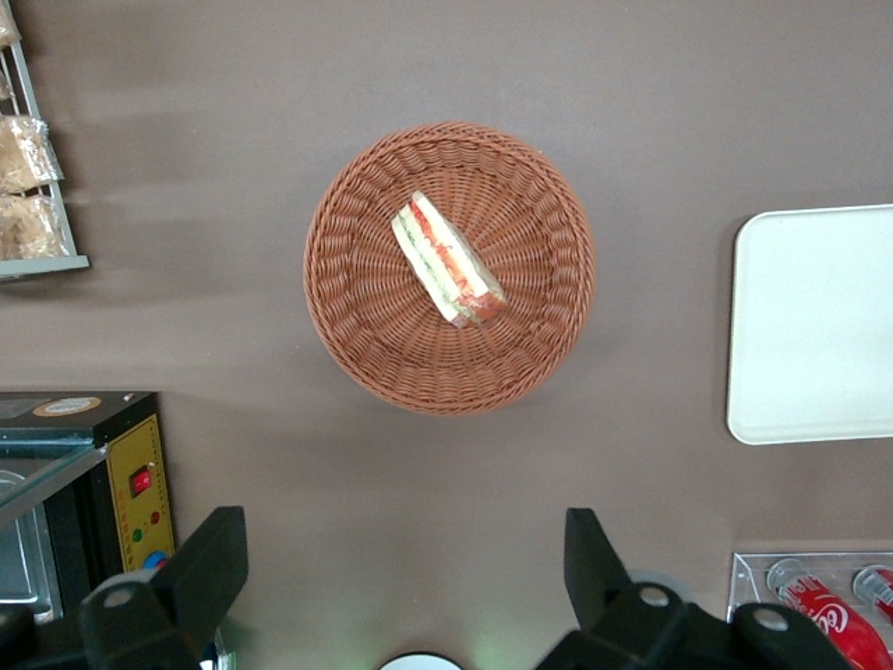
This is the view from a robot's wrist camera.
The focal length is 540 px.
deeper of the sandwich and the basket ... the basket
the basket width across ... 29.2 cm
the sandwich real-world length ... 13.6 cm
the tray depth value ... 60.6 cm
